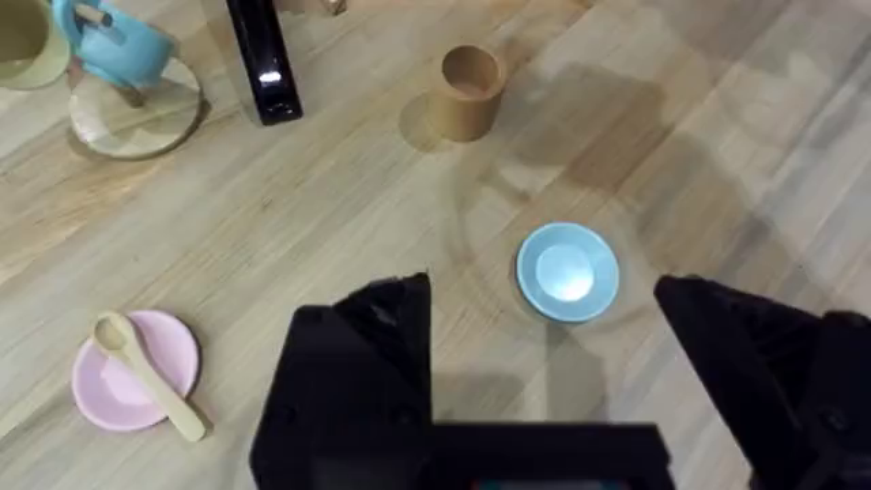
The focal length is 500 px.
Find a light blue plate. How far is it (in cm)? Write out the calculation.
Pixel: (566, 260)
Endpoints: (530, 235), (604, 309)
Size in the image = √((604 - 530)² + (309 - 235)²) = 105 px
True size ≈ 7.8 cm
Depth = focal length · true size / size in the image = 500 · 7.8 / 105 = 37.1 cm
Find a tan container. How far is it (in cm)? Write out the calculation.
Pixel: (472, 72)
Endpoints: (457, 141), (478, 46)
Size in the image = √((478 - 457)² + (141 - 46)²) = 97 px
True size ≈ 7.4 cm
Depth = focal length · true size / size in the image = 500 · 7.4 / 97 = 38.1 cm
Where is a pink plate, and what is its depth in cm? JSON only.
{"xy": [113, 400], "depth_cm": 32.8}
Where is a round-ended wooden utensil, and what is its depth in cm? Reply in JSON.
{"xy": [116, 338], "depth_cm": 33.3}
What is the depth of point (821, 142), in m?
0.450
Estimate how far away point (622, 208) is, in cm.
41.3
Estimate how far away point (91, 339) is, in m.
0.329
